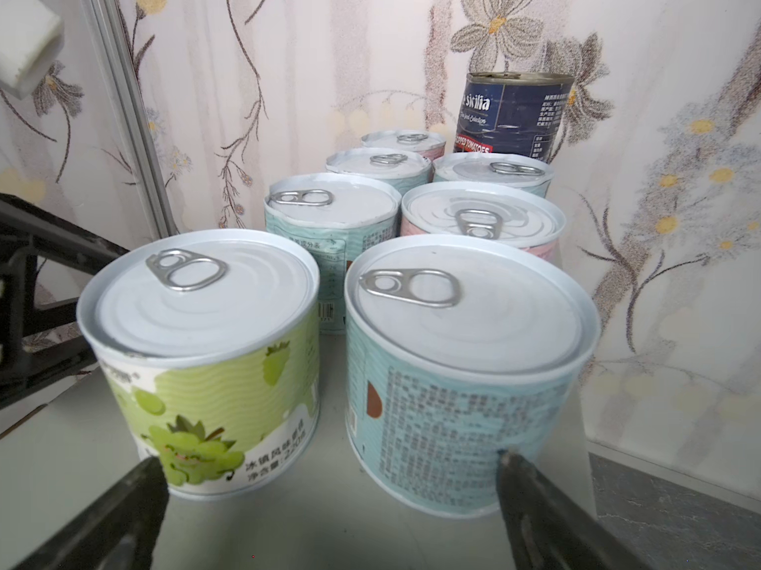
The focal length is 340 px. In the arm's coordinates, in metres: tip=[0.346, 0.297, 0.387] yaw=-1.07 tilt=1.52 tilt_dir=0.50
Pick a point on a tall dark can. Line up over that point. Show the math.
Tall dark can: pixel (512, 118)
Where the gripper would land: (331, 531)
Error right in the picture ≈ 0.133 m
Error up in the picture ≈ 0.204 m
Picture right, in the arm's axes = (cos(yaw), sin(yaw)) = (cos(-1.07), sin(-1.07)) = (0.480, -0.877)
Picture up, in the arm's axes = (-sin(yaw), cos(yaw)) = (0.877, 0.480)
Move = error right × picture right + error up × picture up = 0.133 × (0.480, -0.877) + 0.204 × (0.877, 0.480) = (0.243, -0.019) m
Target = tip + move = (0.346, 0.297) + (0.243, -0.019) = (0.589, 0.278) m
Length of the move = √(0.243² + (-0.019)²) = 0.244 m
Already lined up (within 0.02 m)? 0.244 ≥ 0.02, so no
